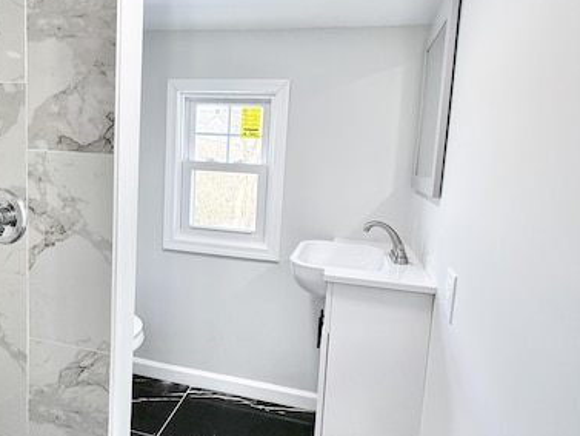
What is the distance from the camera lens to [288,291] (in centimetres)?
241

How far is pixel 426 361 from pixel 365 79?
58.4 inches

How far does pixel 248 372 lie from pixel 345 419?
106 cm

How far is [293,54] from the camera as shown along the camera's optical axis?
2.21 metres

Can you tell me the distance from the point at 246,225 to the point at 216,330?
0.71 metres

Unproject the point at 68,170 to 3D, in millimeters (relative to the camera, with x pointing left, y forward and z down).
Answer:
(791, 1279, -172)

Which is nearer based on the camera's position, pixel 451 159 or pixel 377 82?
pixel 451 159

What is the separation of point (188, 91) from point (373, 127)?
114 cm

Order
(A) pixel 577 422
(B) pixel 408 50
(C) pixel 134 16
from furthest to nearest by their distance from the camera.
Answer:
1. (B) pixel 408 50
2. (C) pixel 134 16
3. (A) pixel 577 422

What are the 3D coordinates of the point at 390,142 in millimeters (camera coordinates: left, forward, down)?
(-546, 2222, -434)

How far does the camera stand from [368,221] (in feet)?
7.53

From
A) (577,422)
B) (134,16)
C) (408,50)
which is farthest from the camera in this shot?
(408,50)

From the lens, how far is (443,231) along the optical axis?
141cm

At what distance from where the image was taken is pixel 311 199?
7.57 feet

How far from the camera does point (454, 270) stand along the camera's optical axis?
4.00 feet

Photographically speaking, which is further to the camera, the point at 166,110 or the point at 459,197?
the point at 166,110

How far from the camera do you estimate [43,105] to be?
1.25m

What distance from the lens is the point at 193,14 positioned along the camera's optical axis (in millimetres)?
2008

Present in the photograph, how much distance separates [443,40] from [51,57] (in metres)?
1.46

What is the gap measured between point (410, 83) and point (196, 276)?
1723 mm

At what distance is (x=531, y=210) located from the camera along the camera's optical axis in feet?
2.47

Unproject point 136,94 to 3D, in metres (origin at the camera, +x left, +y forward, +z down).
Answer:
(0.56, 1.30, -0.44)

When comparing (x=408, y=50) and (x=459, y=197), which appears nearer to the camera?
(x=459, y=197)
